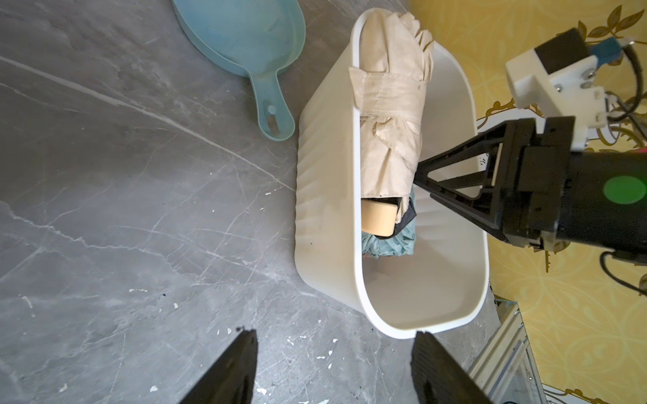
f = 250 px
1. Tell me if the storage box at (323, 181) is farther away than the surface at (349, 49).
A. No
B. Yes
B
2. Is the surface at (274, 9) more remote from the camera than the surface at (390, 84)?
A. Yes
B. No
A
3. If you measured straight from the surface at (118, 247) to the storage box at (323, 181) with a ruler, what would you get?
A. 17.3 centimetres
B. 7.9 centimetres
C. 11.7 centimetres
A
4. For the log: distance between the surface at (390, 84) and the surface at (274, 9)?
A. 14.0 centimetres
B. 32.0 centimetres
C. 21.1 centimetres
C
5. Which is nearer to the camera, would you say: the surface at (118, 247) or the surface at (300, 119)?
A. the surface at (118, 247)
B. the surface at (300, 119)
A
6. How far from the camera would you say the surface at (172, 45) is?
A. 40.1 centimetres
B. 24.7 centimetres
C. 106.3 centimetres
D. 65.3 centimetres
B
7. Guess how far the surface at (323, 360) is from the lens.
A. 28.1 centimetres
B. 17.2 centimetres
A
